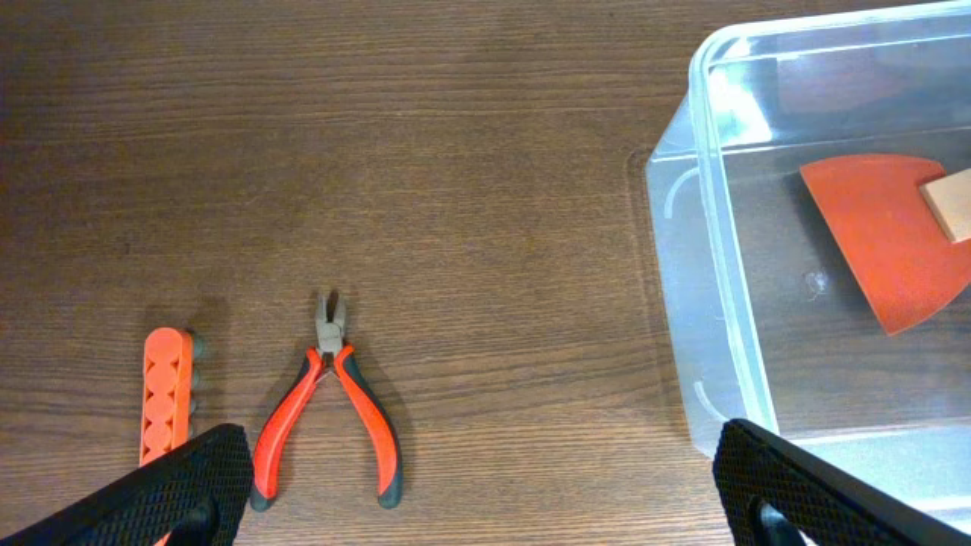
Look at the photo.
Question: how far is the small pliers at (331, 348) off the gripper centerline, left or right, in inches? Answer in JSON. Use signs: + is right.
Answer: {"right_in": -3.2}

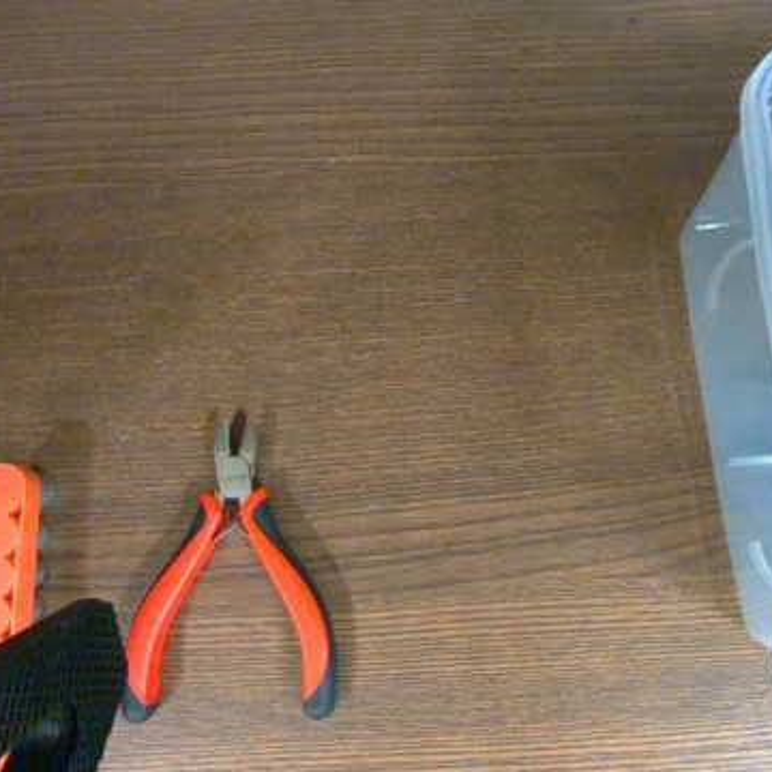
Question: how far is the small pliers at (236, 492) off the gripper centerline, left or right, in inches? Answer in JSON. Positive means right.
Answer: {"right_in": -3.2}

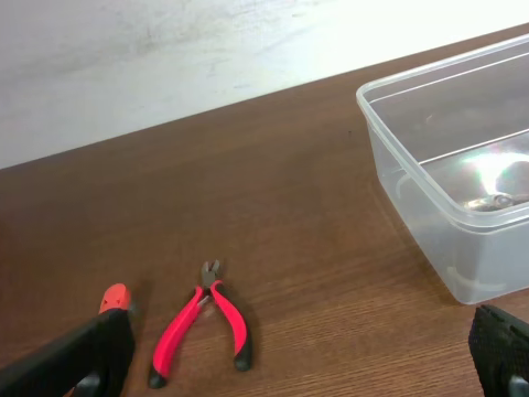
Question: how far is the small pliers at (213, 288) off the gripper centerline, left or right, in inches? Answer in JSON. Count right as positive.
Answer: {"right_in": -3.0}

